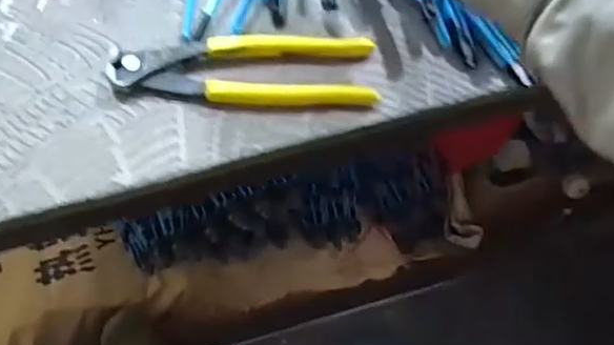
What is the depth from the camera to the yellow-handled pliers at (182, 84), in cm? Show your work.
Edges: (109, 58), (369, 57)
True span parallel to the image plane ~ 16.5 cm
Apparent span = sqrt((369 - 109)**2 + (58 - 57)**2) = 260 px
Focal length ~ 620 px
Depth = focal length * true span / apparent span = 620 * 16.5 / 260 = 39.3 cm
